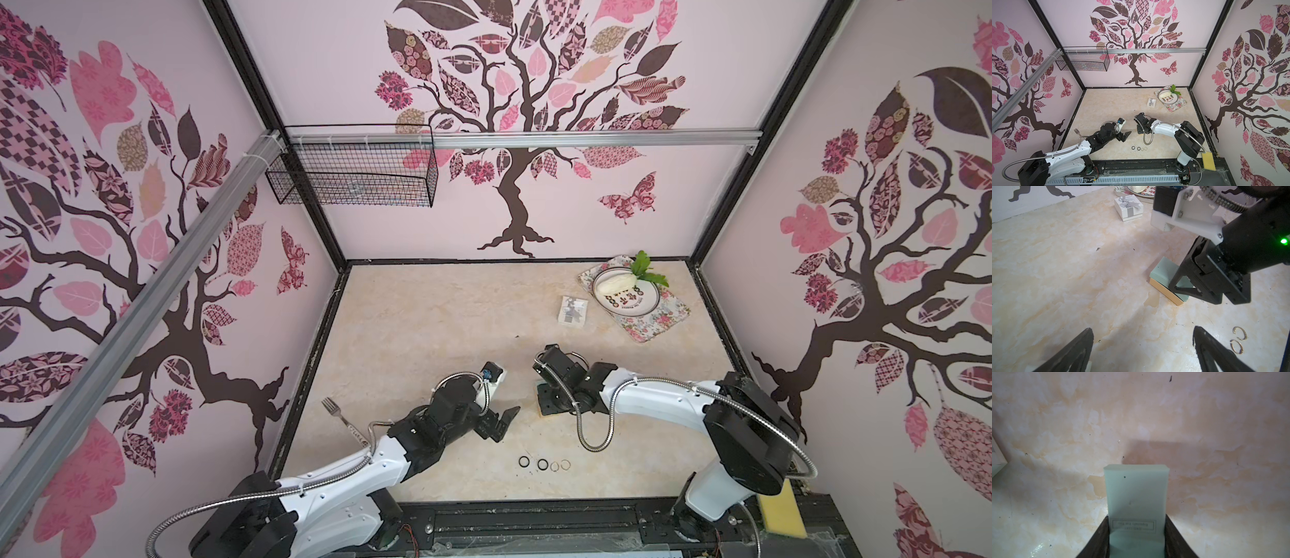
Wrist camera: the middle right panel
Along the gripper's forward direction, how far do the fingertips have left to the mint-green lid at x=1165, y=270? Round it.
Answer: Around 12 cm to go.
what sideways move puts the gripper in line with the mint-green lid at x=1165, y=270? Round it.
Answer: About 4 cm right, I think.
